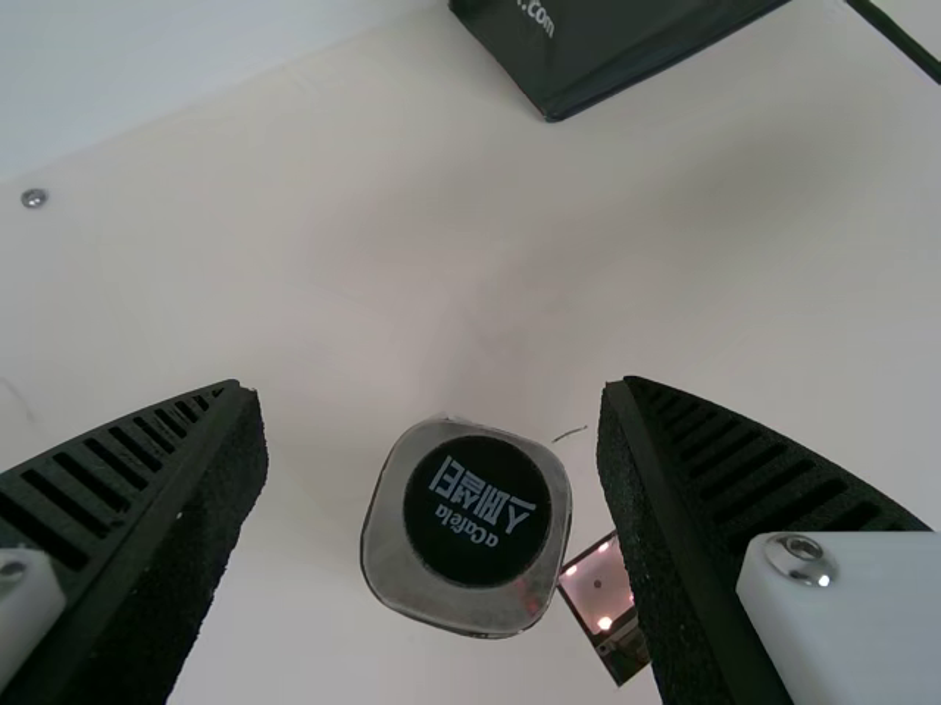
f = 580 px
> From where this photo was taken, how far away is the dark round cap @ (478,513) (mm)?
148 millimeters
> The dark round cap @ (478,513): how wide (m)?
0.037 meters
